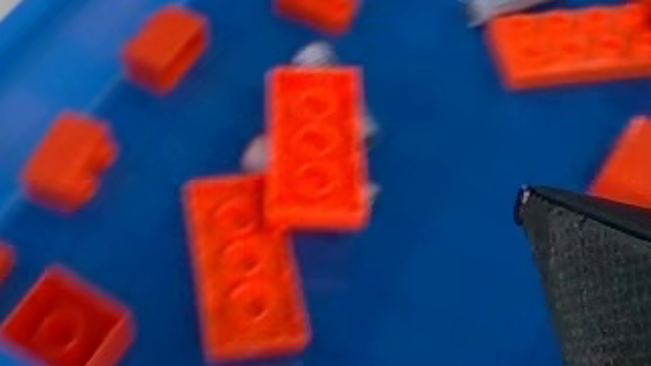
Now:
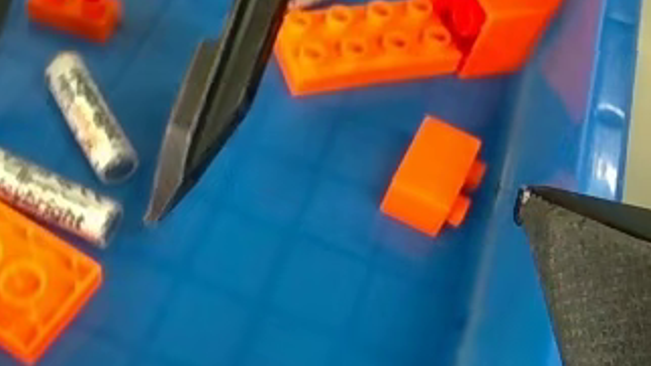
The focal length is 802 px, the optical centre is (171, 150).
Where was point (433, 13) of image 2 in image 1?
[647, 20]
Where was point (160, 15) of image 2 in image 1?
[392, 14]
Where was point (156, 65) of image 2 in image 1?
[389, 58]
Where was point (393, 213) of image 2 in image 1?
[602, 196]
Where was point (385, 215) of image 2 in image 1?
[594, 198]
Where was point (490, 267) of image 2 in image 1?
out of view
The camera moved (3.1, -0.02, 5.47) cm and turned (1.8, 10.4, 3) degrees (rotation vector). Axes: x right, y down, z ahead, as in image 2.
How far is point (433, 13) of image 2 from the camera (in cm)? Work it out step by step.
Match in image 1: (647, 20)
Lens distortion: too large to triangulate
Depth ≈ 27.9 cm
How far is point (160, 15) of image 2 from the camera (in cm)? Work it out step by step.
Match in image 1: (392, 14)
Lens distortion: small
With the camera's turn undone = (392, 14) rotated by (-1.8, -10.4, -3) degrees = (234, 36)
Disparity in x = 234 − 160 = 74 px
Pixels from centre = 234 − 171 = 63 px
Depth = (focal length × move right − pixels from centre × move ahead) / disparity = (802 × 3.1 − 63 × 5.47) / 74 = (2486.2 − 344.61) / 74 = 2141.59 / 74 = 28.9 cm
